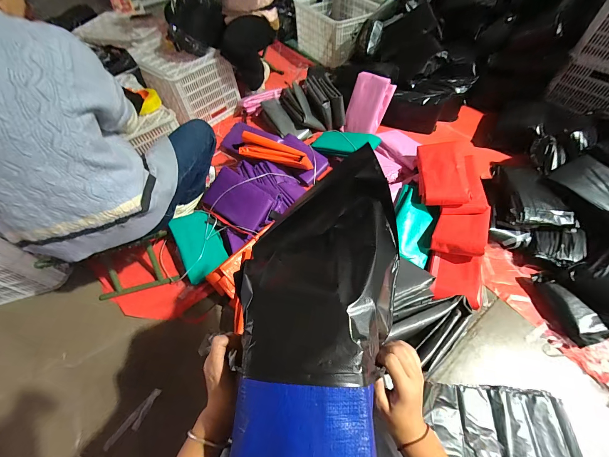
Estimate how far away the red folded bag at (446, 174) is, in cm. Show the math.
Opposite edges: (443, 142), (443, 206)
Physical span ≈ 25.6 cm
Span in pixels = 206 − 142 = 64 px
Focal length ≈ 260 px
Depth = focal length × physical span ÷ span in pixels = 260 × 25.6 ÷ 64 = 104.0 cm
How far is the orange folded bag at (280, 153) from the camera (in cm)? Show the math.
Opposite edges: (239, 147), (313, 168)
Physical span ≈ 33.4 cm
Span in pixels = √((313 − 239)² + (168 − 147)²) = 77 px
Depth = focal length × physical span ÷ span in pixels = 260 × 33.4 ÷ 77 = 112.8 cm
